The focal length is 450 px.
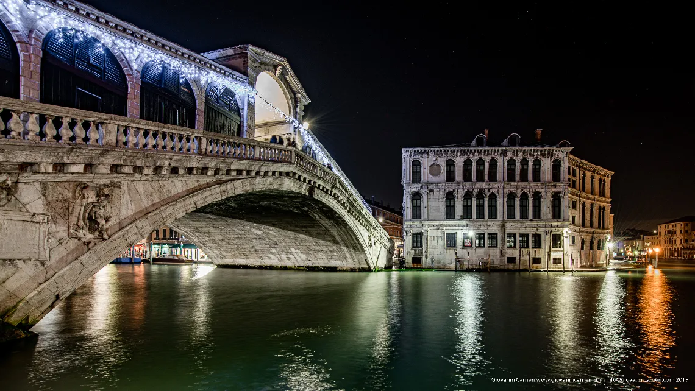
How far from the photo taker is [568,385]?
777cm

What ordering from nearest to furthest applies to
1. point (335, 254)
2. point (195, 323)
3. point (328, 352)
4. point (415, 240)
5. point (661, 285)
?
point (328, 352), point (195, 323), point (661, 285), point (335, 254), point (415, 240)

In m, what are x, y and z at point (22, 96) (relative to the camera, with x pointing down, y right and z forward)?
(-2.35, -7.69, 10.75)

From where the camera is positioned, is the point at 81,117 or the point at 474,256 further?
the point at 474,256

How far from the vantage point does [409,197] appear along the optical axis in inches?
1473

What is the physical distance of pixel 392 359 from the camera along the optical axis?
30.5 ft

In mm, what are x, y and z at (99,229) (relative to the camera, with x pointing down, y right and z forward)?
(737, -5300, 9711)

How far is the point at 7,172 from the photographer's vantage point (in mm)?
8242

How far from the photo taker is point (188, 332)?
37.7 feet

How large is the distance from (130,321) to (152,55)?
8218 mm

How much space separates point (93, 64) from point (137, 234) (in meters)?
5.48

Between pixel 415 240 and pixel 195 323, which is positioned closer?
pixel 195 323

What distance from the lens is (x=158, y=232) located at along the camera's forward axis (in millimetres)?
56531

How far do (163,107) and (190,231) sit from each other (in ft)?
50.5

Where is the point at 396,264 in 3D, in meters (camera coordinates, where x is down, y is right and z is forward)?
(6.25, 4.47, 41.34)

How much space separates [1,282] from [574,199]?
40815 millimetres

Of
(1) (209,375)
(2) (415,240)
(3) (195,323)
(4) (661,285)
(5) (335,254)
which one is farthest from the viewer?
(2) (415,240)

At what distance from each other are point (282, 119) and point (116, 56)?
12888 millimetres

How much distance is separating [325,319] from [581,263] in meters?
34.0

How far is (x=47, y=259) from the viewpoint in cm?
899

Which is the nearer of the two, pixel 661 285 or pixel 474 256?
pixel 661 285

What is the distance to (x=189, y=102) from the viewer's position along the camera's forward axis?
16.5 m

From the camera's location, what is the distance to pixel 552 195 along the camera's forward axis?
37.4 m
